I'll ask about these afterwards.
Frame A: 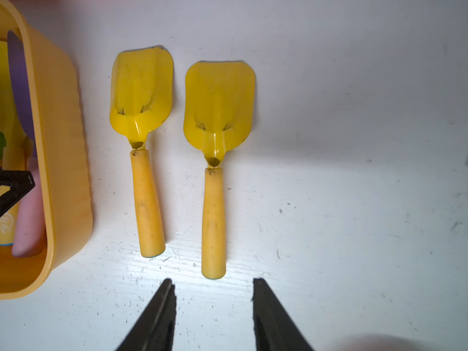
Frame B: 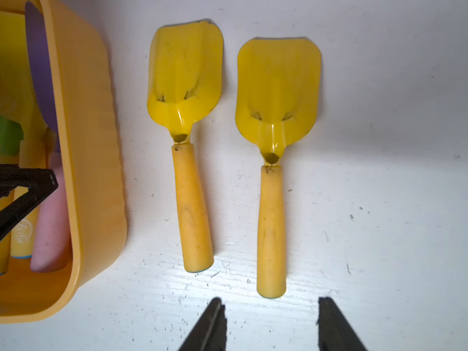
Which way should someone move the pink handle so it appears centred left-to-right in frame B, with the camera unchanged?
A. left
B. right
B
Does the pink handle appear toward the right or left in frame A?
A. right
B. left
B
